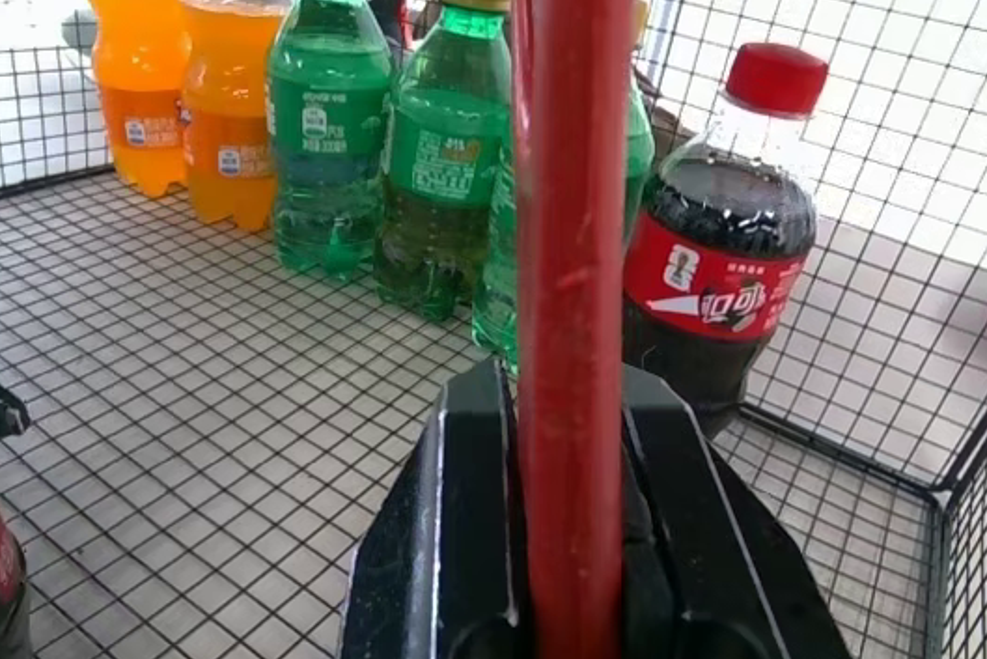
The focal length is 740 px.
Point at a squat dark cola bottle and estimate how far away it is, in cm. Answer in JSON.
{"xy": [726, 221], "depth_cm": 24.2}
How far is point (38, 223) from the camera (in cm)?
39.1
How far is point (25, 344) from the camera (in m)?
0.304
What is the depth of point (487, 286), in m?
0.331
